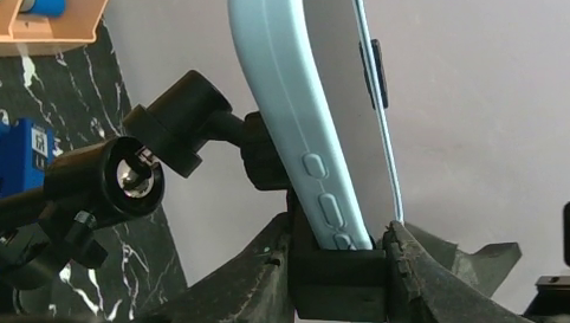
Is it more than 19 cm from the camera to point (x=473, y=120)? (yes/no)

Yes.

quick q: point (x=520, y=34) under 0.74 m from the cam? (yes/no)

Yes.

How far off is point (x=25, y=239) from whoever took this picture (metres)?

Approx. 0.211 m.

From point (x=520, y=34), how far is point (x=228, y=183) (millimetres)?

Approx. 320 mm.

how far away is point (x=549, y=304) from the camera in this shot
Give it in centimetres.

Approx. 25.7 cm.

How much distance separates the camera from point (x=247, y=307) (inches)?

Approx. 3.3 in.

